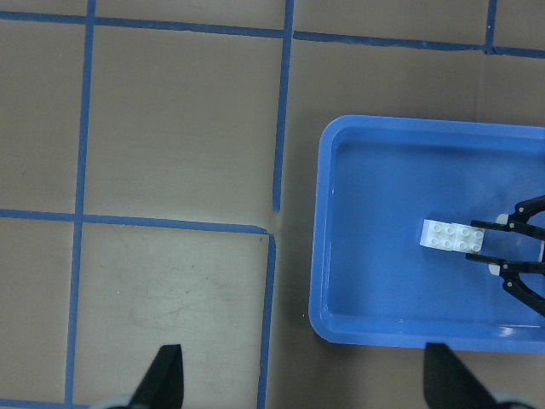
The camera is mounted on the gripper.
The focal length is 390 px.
range to the tray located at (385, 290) from gripper tips: 0.358 meters
